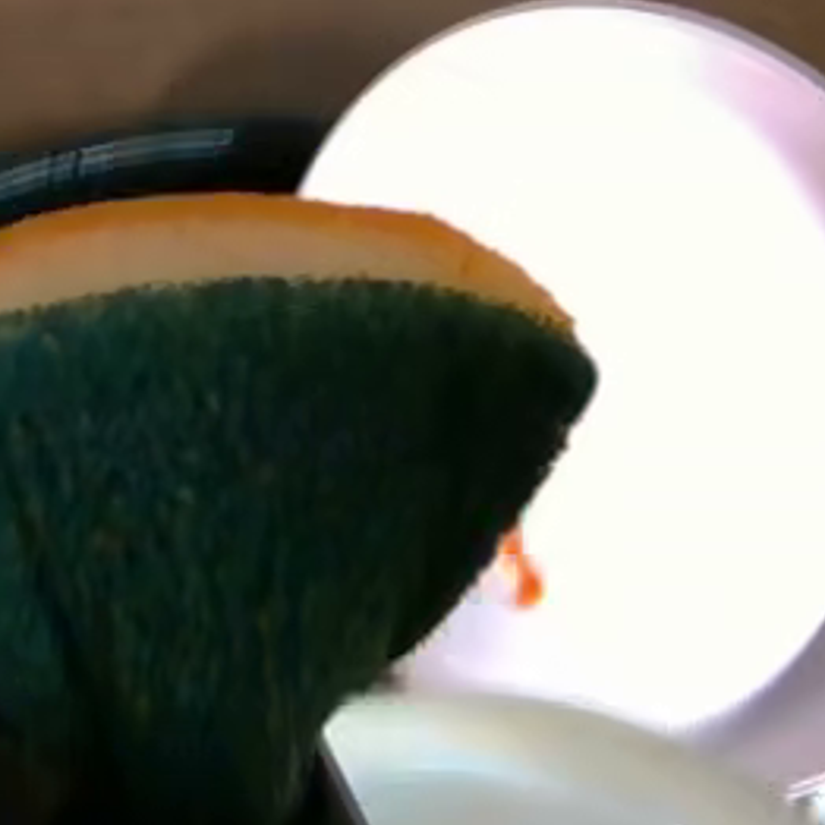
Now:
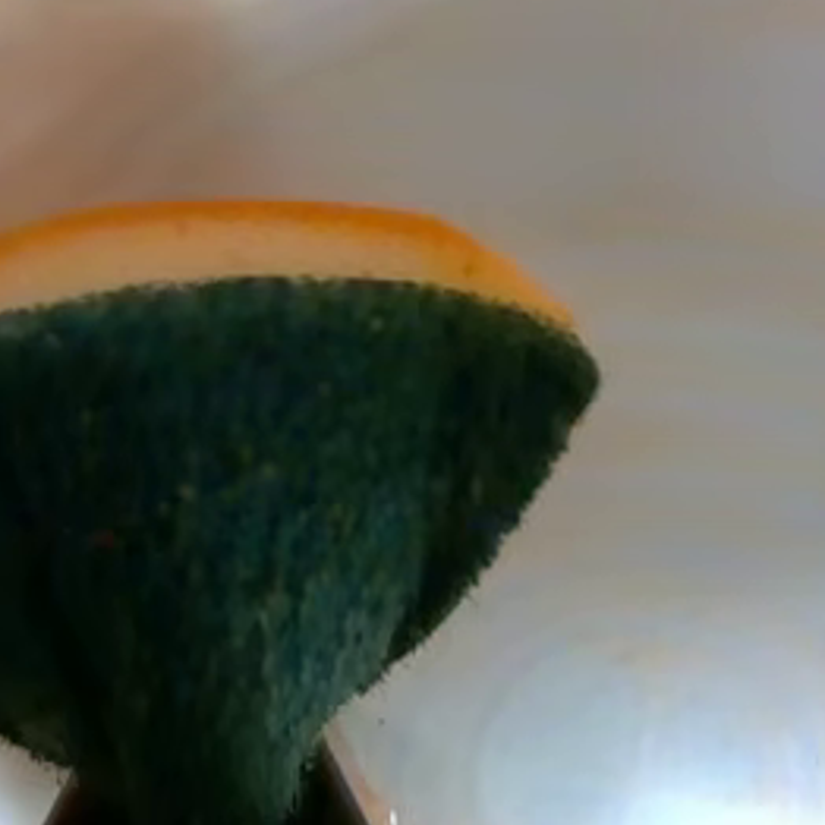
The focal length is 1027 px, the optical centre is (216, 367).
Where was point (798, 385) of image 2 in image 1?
out of view
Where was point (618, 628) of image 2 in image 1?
out of view
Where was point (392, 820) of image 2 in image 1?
out of view
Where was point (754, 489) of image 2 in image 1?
out of view
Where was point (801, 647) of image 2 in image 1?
out of view
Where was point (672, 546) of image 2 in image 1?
out of view
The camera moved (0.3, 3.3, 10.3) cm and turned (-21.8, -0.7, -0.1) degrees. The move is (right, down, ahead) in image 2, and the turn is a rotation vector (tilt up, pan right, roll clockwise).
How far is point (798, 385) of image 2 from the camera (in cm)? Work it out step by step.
Same point in image 1: out of view, so can't triangulate
Depth ≈ 10.3 cm
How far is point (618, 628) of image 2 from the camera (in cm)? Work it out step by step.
Same point in image 1: out of view, so can't triangulate
Depth ≈ 10.6 cm
